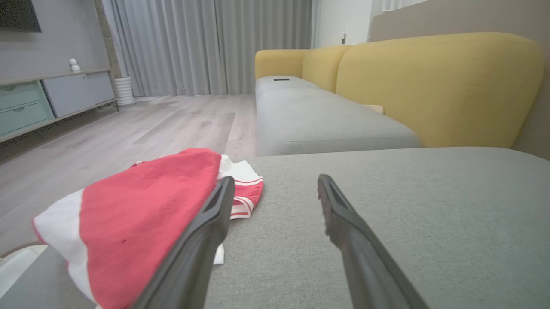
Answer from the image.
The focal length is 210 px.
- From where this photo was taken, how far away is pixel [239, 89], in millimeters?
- Pixel [239, 89] sits about 3788mm away.
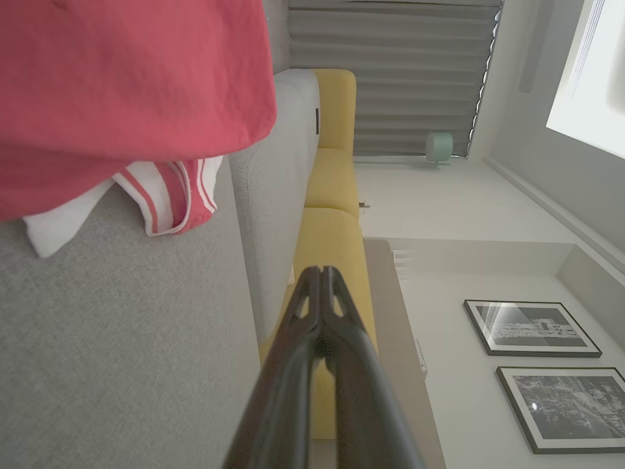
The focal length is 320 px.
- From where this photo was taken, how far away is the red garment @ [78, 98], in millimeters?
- The red garment @ [78, 98] sits about 99mm away.
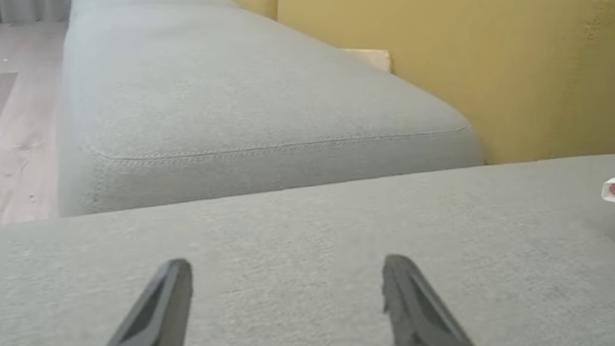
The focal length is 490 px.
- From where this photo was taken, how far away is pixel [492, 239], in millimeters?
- Pixel [492, 239] sits about 309mm away.
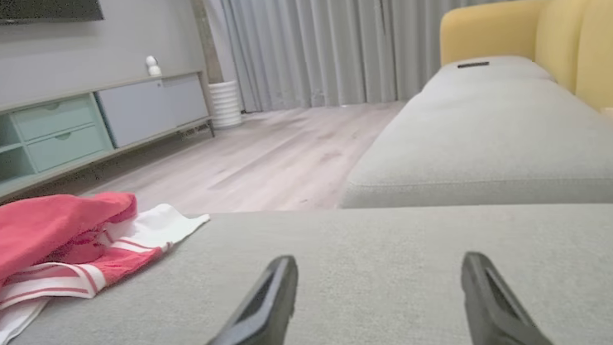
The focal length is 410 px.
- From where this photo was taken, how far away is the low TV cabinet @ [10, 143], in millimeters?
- The low TV cabinet @ [10, 143] sits about 2157mm away.
